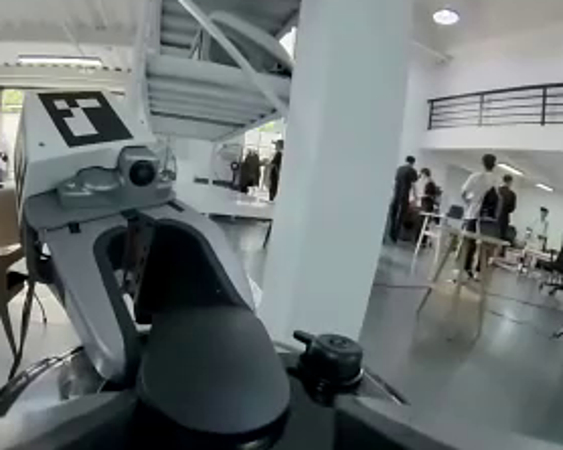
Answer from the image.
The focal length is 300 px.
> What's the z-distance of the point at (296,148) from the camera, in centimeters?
It's roughly 81.6 cm from the lens.
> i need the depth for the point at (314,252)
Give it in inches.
Around 30.2 in.
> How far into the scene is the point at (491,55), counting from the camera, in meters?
About 5.412 m.
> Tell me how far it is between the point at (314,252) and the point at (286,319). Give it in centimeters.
About 19.1 cm apart.
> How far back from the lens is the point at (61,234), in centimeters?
I'd say 14.0 cm.
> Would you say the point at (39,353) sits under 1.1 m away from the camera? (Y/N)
N
